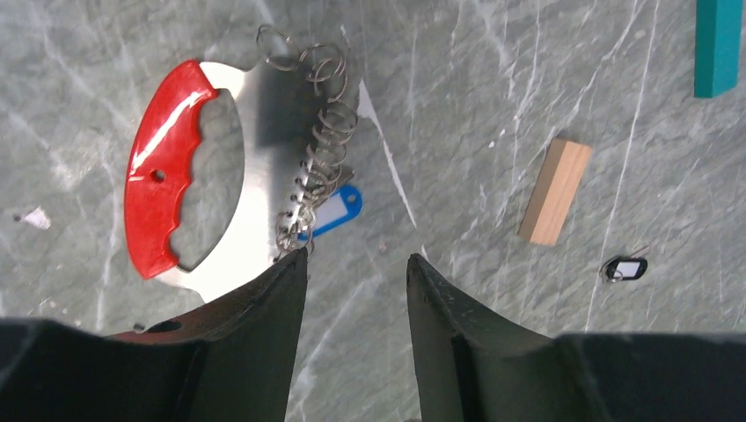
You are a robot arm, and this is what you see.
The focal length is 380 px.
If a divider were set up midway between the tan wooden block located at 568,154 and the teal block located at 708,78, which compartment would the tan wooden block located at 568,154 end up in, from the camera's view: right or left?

Left

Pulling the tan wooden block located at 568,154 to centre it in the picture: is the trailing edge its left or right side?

Right

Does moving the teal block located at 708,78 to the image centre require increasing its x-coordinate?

No

